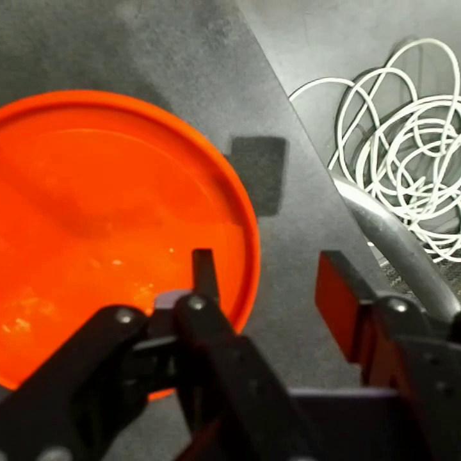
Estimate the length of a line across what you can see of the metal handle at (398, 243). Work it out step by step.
Real size ≈ 2.4 cm
Edge pixels: (384, 256), (412, 233)
Size in pixels = √((412 − 384)² + (256 − 233)²) = 36 px
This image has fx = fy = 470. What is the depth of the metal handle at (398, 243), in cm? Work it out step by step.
Distance from the camera = focal length × real size ÷ size in pixels = 470 × 2.4 ÷ 36 = 31.3 cm
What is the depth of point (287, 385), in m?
0.26
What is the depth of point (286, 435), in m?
0.07
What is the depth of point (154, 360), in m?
0.12
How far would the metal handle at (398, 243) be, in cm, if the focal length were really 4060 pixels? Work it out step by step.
Distance from the camera = focal length × real size ÷ size in pixels = 4060 × 2.4 ÷ 36 = 270.7 cm
